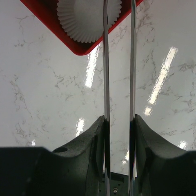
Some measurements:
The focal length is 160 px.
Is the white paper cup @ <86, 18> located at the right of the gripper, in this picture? No
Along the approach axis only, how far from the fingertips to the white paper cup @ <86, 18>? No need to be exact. 14 centimeters
